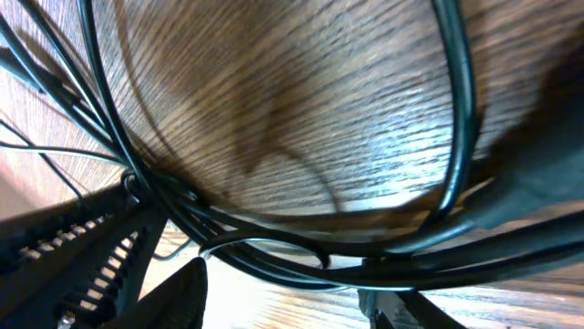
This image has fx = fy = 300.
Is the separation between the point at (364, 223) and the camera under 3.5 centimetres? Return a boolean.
False

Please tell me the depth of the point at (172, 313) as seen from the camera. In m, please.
0.067 metres.

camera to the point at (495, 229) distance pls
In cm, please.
6.3 centimetres.

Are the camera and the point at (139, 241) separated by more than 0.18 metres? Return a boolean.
False

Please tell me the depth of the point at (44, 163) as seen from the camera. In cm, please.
27.5 centimetres.

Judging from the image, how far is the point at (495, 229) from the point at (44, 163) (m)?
0.348 metres.

